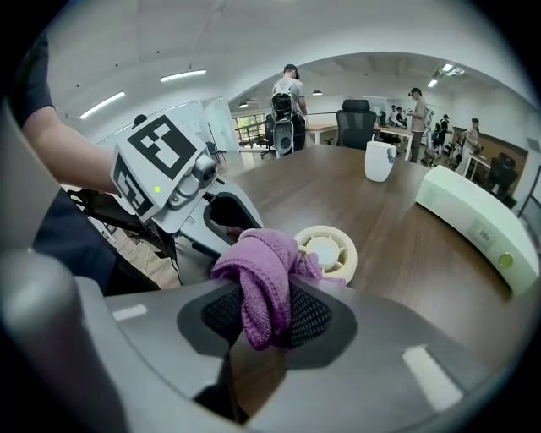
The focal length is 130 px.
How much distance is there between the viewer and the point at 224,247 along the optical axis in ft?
0.445

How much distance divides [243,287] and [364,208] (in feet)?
0.809

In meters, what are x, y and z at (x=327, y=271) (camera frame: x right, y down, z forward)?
(0.054, 0.058, 0.109)

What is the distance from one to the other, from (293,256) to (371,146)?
32.9cm

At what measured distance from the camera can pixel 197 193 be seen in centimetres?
13.1

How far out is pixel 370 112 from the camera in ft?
3.507

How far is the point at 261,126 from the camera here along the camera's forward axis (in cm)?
424.6

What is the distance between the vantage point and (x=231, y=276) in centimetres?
9.0

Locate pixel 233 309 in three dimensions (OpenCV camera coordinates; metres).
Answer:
(-0.027, 0.073, 0.077)

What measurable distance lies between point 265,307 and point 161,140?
16.3cm

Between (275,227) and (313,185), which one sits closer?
(275,227)

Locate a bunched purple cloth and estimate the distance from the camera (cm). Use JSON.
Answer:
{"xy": [263, 270], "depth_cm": 8.0}

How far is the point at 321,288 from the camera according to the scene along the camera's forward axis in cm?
7.2

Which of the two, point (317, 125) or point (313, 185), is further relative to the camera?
point (317, 125)

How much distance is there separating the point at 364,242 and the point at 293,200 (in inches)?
6.35

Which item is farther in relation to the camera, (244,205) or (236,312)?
(244,205)

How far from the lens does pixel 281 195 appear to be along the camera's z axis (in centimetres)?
29.8

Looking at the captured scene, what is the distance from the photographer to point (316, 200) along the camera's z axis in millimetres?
260
